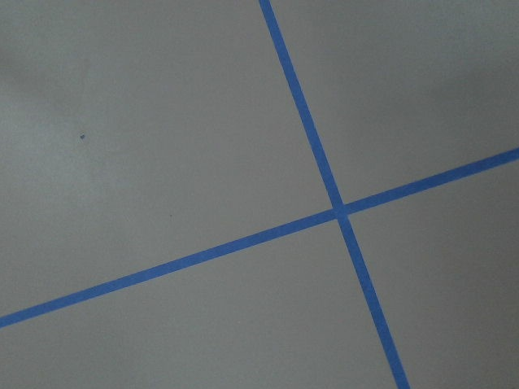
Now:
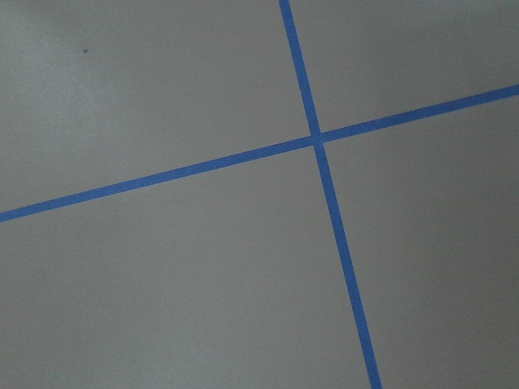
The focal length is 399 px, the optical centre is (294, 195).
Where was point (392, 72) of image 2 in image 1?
[413, 133]
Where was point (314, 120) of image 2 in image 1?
[335, 191]
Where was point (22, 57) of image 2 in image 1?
[15, 148]
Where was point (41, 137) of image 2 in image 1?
[39, 233]
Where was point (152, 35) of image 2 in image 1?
[153, 114]
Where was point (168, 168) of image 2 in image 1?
[180, 255]
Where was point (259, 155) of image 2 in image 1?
[278, 233]
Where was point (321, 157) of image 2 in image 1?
[347, 231]
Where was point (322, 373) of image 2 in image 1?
out of view
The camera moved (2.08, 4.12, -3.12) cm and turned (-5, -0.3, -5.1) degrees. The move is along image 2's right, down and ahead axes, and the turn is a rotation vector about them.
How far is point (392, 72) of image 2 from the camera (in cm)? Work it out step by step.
Same point in image 1: (413, 133)
Lens distortion: small
Without the rotation = (413, 133) rotated by (5, 0.3, 5.1) degrees = (424, 108)
Shift in y = 108 - 72 = 36 px
Pixels from centre = 108 - 195 = -87 px
Depth = (focal length * move down - pixels from centre * move ahead) / shift = (399 * 4.12 - (-87) * (-3.12)) / 36 = (1643.88 - 271.44) / 36 = 1372.44 / 36 = 38.1 cm
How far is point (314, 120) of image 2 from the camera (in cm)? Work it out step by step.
Same point in image 1: (335, 191)
Lens distortion: small
Without the rotation = (335, 191) rotated by (5, 0.3, 5.1) degrees = (339, 160)
Shift in y = 160 - 120 = 40 px
Pixels from centre = 160 - 195 = -35 px
Depth = (focal length * move down - pixels from centre * move ahead) / shift = (399 * 4.12 - (-35) * (-3.12)) / 40 = (1643.88 - 109.2) / 40 = 1534.68 / 40 = 38.4 cm
